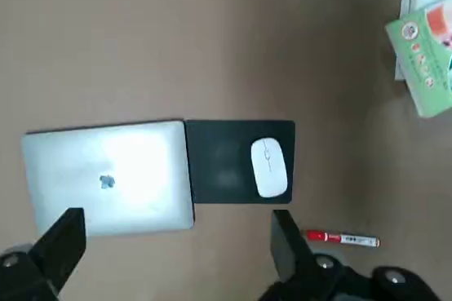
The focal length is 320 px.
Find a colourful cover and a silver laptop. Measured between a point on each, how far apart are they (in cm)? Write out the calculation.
Colourful cover: pixel (423, 37), depth ≈ 53.3 cm
Silver laptop: pixel (120, 172), depth ≈ 59.3 cm
Gap in the image plane ≈ 58.0 cm
Depth gap = 59.3 − 53.3 = 6.0 cm
Distance = √(gap in the image plane² + depth gap²) = √(58.0² + 6.0²) = 58.3 cm
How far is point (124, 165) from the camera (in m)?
0.591
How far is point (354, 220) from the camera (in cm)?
61.9
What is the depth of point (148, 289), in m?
0.637
